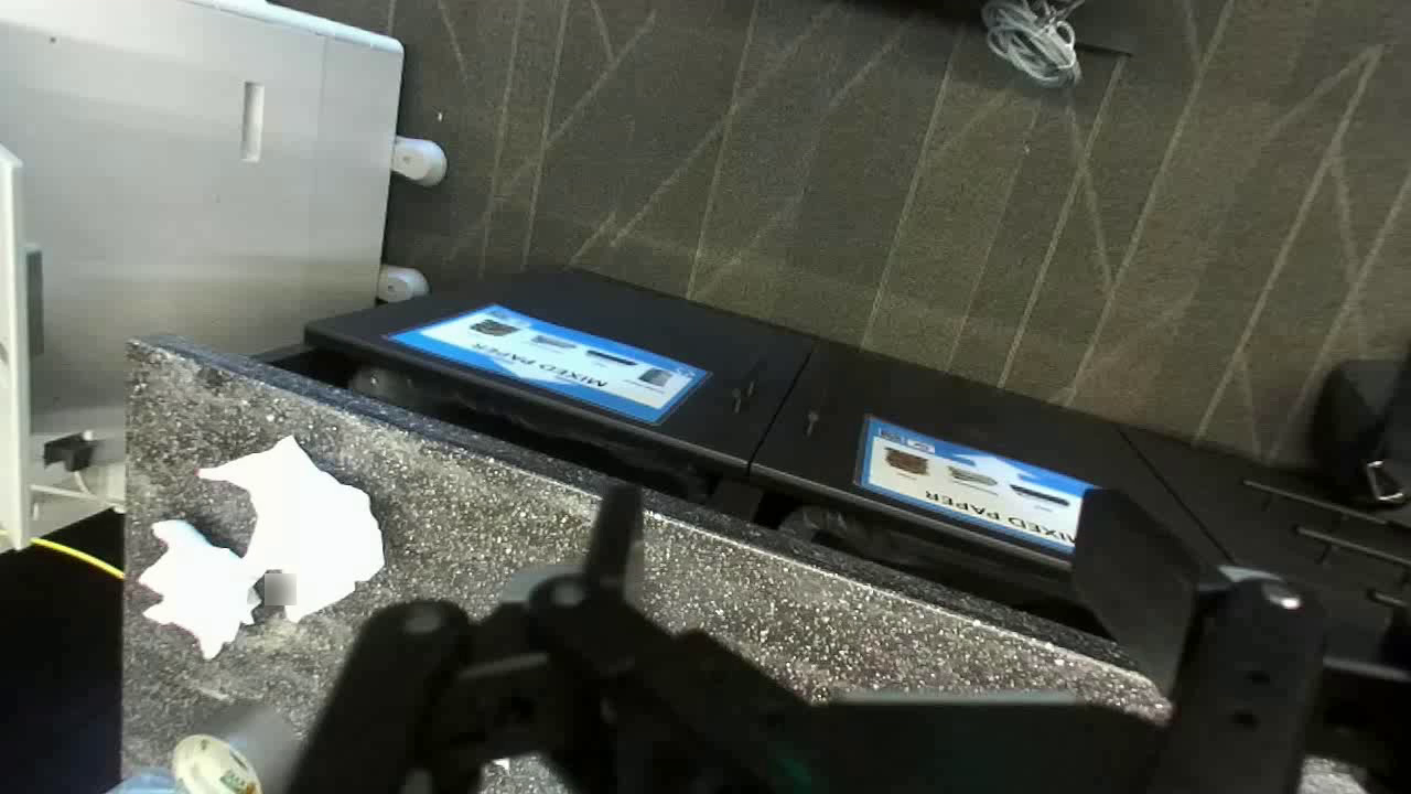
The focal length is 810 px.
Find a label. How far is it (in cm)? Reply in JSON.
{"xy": [604, 373], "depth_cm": 85.2}
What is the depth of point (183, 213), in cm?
102.3
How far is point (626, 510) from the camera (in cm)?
14.3
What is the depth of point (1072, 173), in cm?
120.8
